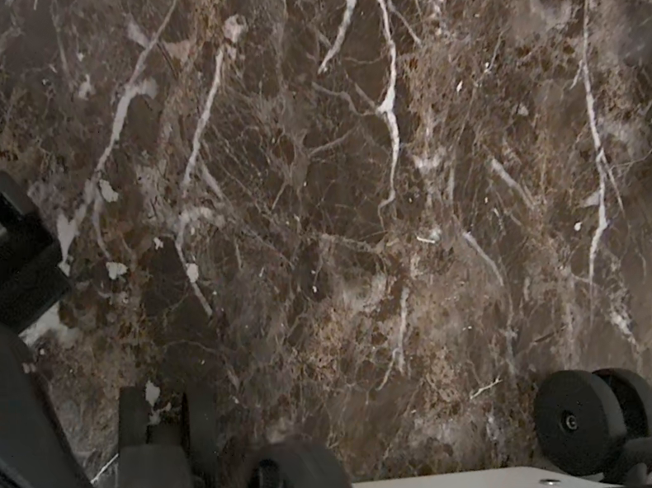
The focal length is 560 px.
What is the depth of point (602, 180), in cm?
39.0
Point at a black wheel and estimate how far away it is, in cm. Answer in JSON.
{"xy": [582, 432], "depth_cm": 30.9}
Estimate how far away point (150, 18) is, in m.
0.310
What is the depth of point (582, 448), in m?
0.308
